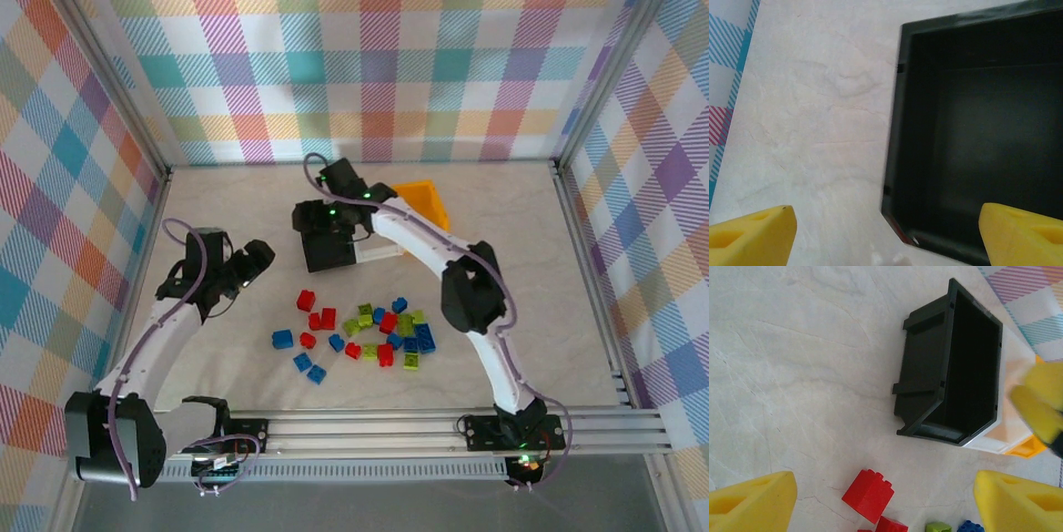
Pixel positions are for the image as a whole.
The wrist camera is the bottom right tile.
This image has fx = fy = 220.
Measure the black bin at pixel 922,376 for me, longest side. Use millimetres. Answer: around 183 mm
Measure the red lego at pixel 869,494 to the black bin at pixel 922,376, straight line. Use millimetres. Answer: About 138 mm apart.
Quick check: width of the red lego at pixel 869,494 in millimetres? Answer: Something like 43 mm.
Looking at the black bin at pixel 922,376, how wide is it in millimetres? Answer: Looks like 126 mm.
